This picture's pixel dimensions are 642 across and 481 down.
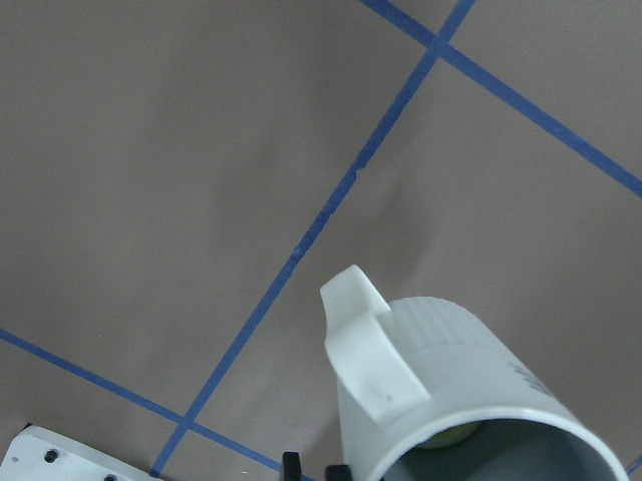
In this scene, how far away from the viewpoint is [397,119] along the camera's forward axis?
13.44 inches

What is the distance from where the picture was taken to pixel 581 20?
315mm

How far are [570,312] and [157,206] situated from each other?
1.154 feet

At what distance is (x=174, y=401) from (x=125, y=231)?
0.170 metres

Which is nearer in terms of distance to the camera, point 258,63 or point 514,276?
point 258,63

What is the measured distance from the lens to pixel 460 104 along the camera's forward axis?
336 mm

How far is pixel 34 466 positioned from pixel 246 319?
27.0 cm

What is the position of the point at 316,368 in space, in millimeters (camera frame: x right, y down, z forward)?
(-5, 113, 421)

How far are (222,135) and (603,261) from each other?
318 millimetres

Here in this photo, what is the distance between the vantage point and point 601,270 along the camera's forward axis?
380 millimetres

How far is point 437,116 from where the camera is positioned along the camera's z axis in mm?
340

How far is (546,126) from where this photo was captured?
13.41 inches

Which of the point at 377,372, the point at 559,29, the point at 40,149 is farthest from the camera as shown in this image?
the point at 40,149

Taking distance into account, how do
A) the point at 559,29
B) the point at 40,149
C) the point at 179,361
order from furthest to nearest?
1. the point at 179,361
2. the point at 40,149
3. the point at 559,29

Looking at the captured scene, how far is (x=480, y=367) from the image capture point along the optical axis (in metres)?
0.152

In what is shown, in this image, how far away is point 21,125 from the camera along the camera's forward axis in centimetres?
34.9

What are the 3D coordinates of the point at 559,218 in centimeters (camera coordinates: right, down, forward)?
(18.6, -1.9, 36.5)

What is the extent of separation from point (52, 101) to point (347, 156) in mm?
221

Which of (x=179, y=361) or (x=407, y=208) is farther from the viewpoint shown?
(x=179, y=361)

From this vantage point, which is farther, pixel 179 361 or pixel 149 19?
pixel 179 361

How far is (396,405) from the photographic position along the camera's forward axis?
0.144 metres

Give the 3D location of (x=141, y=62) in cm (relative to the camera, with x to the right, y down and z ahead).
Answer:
(-12.7, -12.8, 33.1)
